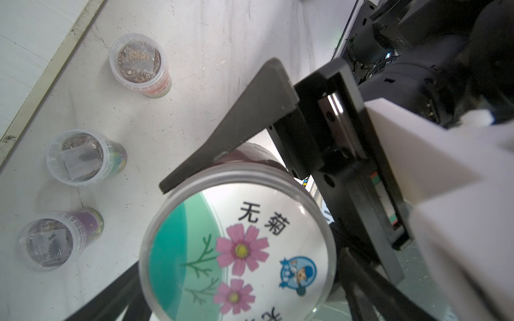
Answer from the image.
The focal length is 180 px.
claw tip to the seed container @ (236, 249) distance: 3 cm
